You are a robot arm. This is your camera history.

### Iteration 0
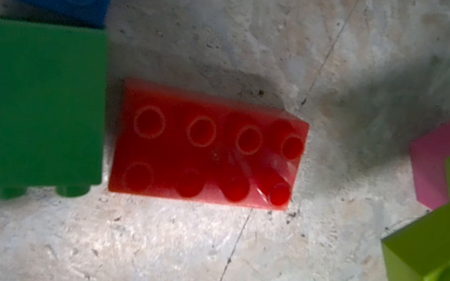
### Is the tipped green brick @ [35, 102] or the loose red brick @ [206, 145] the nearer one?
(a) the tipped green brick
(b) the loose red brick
(a)


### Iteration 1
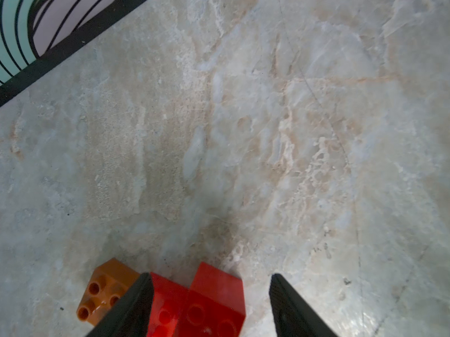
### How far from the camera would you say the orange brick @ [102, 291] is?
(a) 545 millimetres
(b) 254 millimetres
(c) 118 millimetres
(c)

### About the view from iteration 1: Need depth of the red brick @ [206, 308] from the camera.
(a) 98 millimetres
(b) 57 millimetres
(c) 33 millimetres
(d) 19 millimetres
(a)

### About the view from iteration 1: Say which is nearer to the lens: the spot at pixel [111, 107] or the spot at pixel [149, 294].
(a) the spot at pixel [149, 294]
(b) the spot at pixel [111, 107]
(a)

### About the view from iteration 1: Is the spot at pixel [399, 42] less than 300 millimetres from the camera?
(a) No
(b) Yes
(b)

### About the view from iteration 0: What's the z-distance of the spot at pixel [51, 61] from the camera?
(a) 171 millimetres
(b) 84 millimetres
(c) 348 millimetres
(b)

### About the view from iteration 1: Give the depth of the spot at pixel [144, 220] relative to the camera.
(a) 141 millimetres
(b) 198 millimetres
(a)

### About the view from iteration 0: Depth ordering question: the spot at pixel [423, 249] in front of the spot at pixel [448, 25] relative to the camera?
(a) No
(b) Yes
(b)

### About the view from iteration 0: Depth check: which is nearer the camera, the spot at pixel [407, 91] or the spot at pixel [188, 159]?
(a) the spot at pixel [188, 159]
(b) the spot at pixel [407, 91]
(a)

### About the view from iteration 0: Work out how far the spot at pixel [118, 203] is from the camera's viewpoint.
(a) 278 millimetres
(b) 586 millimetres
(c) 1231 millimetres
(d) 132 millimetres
(d)

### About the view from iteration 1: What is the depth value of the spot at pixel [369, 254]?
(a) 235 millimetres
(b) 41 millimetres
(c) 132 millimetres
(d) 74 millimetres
(c)

